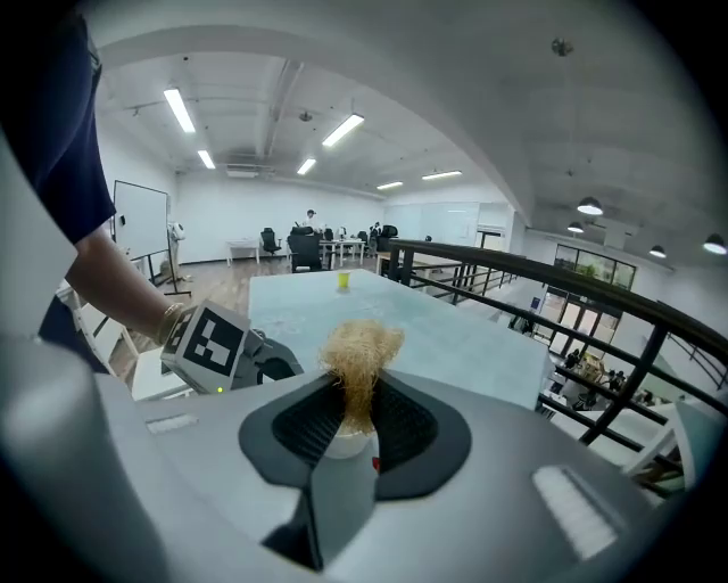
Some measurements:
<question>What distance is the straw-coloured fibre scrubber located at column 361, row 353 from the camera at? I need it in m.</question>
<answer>about 0.10 metres</answer>
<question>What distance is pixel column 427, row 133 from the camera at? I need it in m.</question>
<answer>about 2.70 metres</answer>
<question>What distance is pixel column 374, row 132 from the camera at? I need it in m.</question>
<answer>about 2.95 metres</answer>
